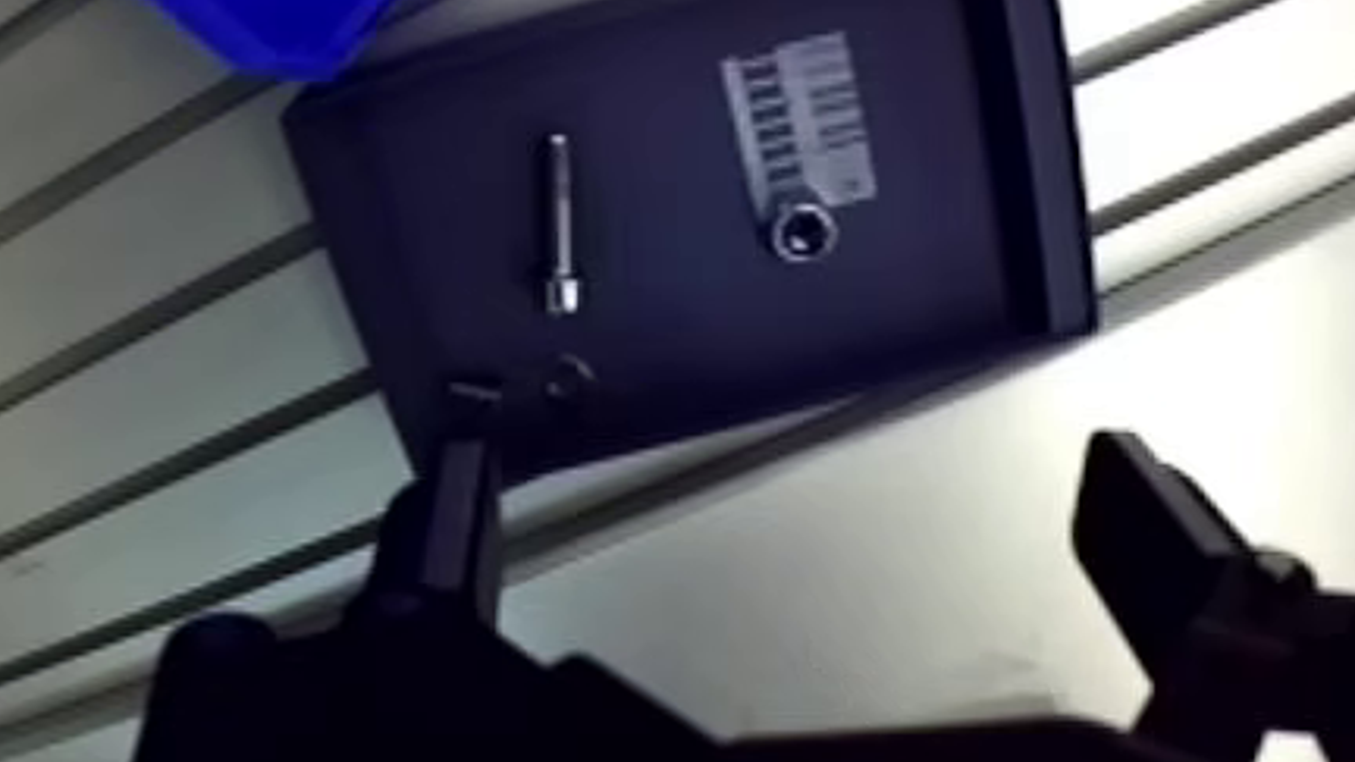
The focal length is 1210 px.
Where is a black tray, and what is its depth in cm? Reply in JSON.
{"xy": [989, 139], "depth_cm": 33.3}
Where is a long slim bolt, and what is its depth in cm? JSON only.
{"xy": [563, 227], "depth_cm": 33.8}
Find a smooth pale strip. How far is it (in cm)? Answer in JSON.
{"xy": [1331, 359], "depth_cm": 36.0}
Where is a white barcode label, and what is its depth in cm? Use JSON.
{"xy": [791, 108], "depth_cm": 33.2}
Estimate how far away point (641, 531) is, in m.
0.387
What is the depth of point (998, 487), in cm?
38.1
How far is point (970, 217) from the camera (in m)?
0.345
